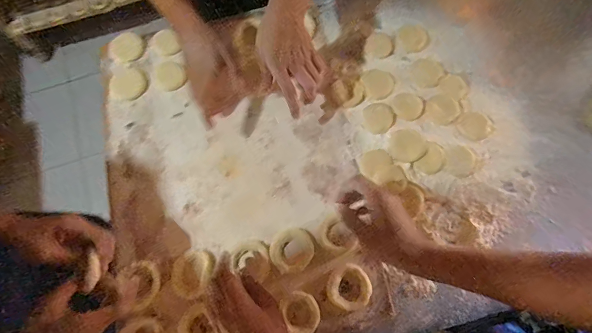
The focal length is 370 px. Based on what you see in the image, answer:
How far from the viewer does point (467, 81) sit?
66.3 cm

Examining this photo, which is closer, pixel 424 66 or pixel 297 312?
pixel 297 312

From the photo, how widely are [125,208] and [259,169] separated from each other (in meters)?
0.229

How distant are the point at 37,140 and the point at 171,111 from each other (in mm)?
1518

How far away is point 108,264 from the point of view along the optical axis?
505 mm

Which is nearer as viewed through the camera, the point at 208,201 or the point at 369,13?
the point at 208,201

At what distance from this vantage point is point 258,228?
0.611m

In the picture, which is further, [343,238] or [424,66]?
[424,66]

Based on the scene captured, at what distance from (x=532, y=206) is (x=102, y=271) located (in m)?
0.665

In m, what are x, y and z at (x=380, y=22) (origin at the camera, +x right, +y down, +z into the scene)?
(0.163, -0.276, 0.716)

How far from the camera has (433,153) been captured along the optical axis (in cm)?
61.5

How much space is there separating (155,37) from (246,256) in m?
0.439

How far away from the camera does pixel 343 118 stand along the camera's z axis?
65.1 cm

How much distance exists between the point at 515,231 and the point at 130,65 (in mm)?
725

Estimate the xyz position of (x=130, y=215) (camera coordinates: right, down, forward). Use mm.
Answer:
(-272, 80, 613)

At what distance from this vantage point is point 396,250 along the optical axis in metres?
0.485

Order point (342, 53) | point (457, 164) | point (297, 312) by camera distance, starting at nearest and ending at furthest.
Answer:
point (297, 312)
point (457, 164)
point (342, 53)

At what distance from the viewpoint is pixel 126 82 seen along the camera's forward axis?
2.233 feet

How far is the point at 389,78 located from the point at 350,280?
0.354m

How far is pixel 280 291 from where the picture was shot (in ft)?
1.860

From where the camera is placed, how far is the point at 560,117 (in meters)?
0.647

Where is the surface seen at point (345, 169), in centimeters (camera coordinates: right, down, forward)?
(8.4, 0.5, 62.4)

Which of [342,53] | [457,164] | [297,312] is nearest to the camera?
[297,312]
